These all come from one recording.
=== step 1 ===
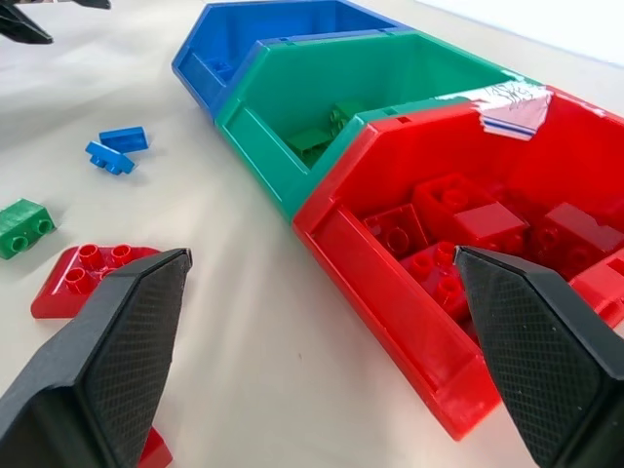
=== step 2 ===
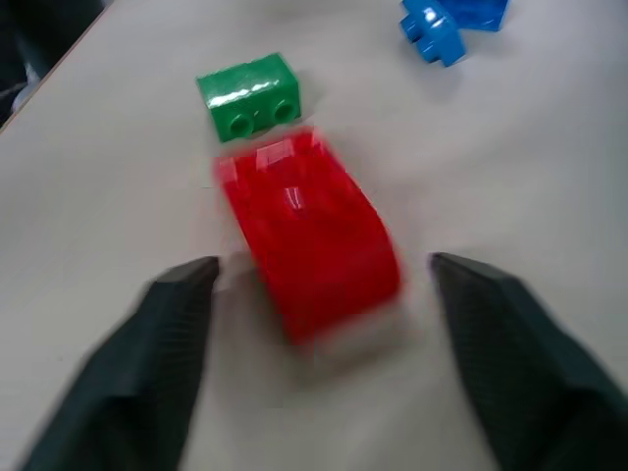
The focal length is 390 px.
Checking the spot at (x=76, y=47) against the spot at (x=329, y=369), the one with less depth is the spot at (x=329, y=369).
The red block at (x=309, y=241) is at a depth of 9 cm.
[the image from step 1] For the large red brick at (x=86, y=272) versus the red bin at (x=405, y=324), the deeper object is the large red brick.
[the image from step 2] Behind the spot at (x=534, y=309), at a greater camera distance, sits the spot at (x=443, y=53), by 8 cm.
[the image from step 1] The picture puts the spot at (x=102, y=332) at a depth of 6 cm.
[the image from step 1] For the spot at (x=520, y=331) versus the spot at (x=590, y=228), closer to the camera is the spot at (x=520, y=331).
